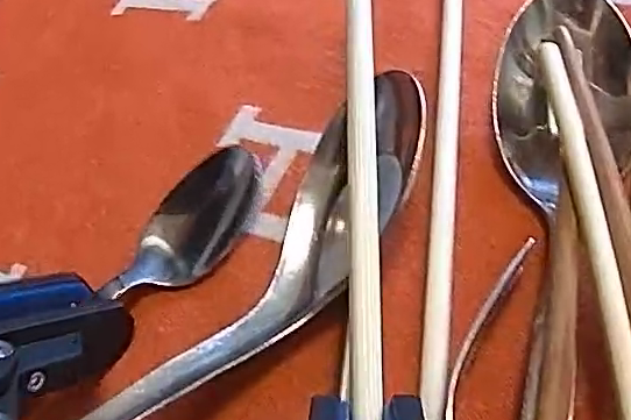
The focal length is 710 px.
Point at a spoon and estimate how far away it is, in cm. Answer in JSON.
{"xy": [207, 212], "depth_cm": 19.4}
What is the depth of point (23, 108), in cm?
24.8
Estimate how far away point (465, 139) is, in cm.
19.0
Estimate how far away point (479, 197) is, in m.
0.180
